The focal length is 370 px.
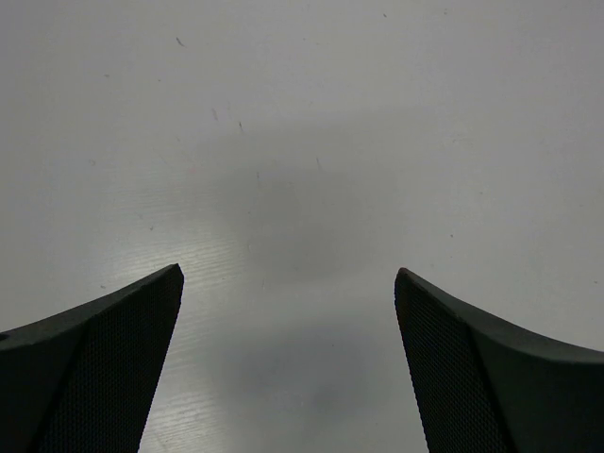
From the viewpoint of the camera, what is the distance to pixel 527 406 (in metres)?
0.062

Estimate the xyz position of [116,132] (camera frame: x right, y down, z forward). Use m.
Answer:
(-0.174, -0.091, 0.348)

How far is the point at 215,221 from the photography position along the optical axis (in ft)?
1.146

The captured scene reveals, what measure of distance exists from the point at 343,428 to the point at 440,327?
283 mm

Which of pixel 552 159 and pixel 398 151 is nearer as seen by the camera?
pixel 398 151

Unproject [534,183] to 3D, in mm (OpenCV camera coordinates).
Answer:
(272, -53, 425)

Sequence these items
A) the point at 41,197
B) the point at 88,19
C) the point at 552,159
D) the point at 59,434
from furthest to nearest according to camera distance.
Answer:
1. the point at 552,159
2. the point at 88,19
3. the point at 41,197
4. the point at 59,434

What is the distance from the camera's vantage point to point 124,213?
1.099 feet

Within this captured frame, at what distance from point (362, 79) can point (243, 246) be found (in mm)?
228

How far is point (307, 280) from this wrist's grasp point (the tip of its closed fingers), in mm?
208

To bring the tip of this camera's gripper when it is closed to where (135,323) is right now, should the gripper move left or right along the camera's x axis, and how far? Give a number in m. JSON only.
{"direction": "left", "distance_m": 0.043}

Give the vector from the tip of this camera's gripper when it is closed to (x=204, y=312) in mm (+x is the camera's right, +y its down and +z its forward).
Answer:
(-81, 58, 183)

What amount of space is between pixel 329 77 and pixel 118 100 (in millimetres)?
217

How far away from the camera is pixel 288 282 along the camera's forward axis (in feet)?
1.151

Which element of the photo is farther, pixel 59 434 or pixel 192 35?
pixel 192 35

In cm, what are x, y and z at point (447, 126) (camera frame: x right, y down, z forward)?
(16.7, -11.6, 41.7)

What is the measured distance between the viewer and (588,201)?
1.427 feet

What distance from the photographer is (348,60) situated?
0.409 m

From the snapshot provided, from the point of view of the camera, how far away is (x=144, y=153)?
34.9 centimetres

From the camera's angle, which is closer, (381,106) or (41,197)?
(41,197)

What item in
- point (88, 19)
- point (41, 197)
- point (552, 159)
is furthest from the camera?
point (552, 159)

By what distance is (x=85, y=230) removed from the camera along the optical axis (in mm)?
326

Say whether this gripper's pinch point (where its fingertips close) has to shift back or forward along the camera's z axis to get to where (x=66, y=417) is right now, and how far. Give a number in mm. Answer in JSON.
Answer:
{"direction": "back", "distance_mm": 72}

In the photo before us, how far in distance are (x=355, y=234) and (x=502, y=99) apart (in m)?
0.256

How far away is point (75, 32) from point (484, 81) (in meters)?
0.450

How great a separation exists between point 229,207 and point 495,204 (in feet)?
0.956

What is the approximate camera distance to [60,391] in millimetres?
76
